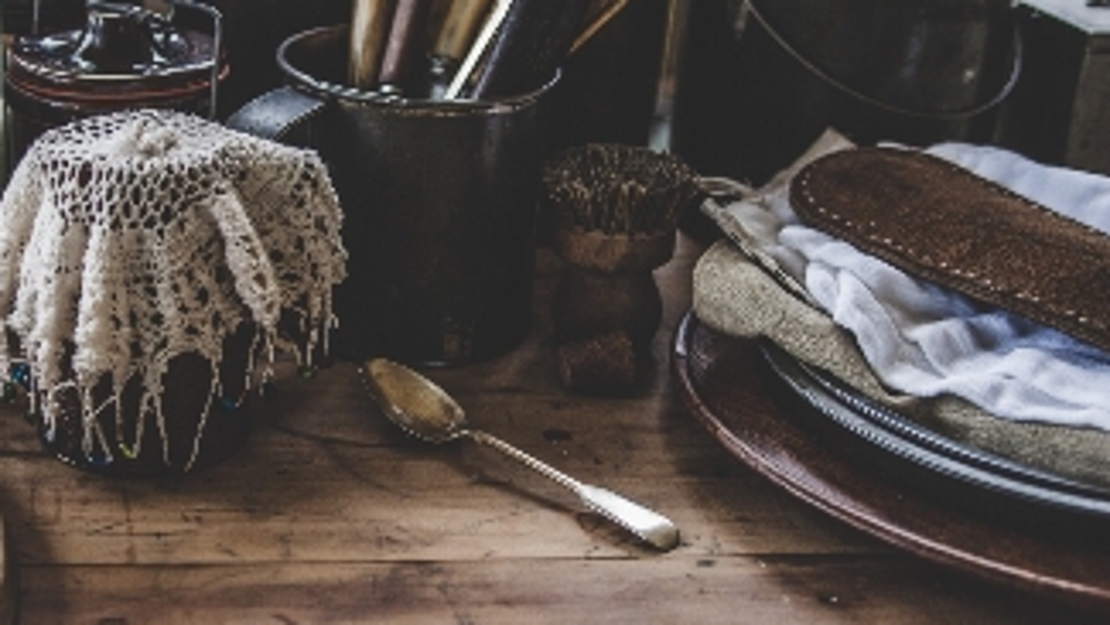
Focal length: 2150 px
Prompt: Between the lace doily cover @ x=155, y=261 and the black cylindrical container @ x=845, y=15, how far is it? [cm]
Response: 34.0 cm

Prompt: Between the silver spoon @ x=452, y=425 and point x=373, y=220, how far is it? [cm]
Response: 8.6 cm

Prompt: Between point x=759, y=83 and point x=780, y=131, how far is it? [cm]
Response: 2.2 cm

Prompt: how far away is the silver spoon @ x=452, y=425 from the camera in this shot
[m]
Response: 0.772 m

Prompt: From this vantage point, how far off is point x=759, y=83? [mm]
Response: 916 mm

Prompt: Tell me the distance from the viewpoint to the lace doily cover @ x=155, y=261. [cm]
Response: 70.8 cm

